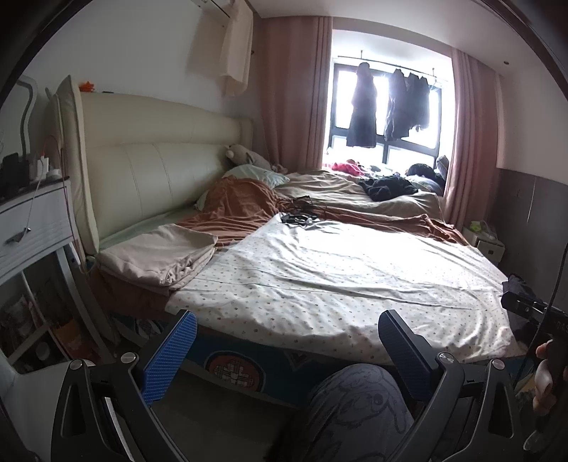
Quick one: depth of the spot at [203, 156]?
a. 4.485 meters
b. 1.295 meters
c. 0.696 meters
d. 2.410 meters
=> b
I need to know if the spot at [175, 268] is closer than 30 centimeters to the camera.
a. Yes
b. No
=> b
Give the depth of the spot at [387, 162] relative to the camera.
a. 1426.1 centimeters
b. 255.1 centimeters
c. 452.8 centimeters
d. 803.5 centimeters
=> b
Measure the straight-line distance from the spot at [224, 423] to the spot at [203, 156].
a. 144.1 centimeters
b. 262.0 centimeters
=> a
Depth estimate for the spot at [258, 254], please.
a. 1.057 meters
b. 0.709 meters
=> b
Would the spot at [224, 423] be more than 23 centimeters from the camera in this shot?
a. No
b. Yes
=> b
